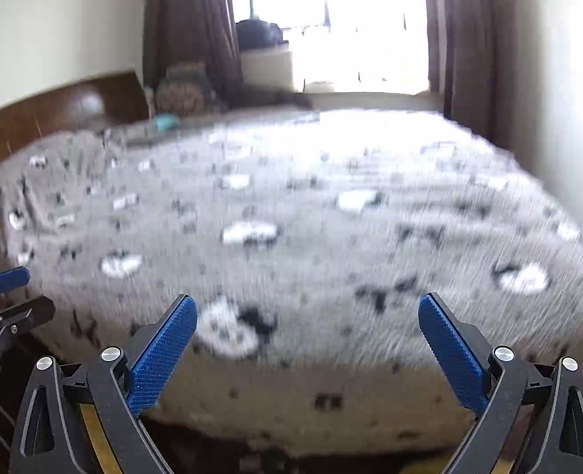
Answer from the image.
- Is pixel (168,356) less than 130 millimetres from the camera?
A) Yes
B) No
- A)
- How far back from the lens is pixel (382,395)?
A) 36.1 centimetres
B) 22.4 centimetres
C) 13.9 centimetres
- B)
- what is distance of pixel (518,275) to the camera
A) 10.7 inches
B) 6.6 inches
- A)
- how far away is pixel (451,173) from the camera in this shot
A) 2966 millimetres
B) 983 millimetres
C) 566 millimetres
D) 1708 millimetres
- C)
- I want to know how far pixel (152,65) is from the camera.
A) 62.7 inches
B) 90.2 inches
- A)
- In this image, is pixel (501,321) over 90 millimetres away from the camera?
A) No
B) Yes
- B)
